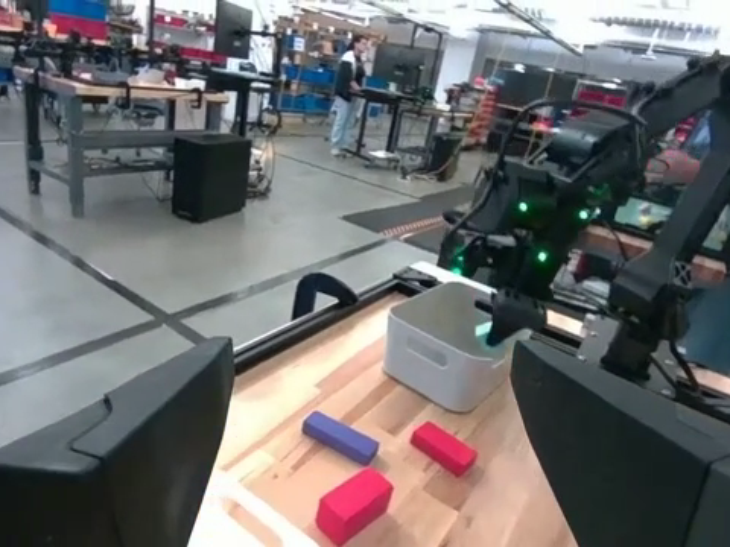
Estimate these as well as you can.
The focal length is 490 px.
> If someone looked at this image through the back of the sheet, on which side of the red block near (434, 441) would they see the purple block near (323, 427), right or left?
Right
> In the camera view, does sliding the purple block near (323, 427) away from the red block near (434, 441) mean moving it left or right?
Left
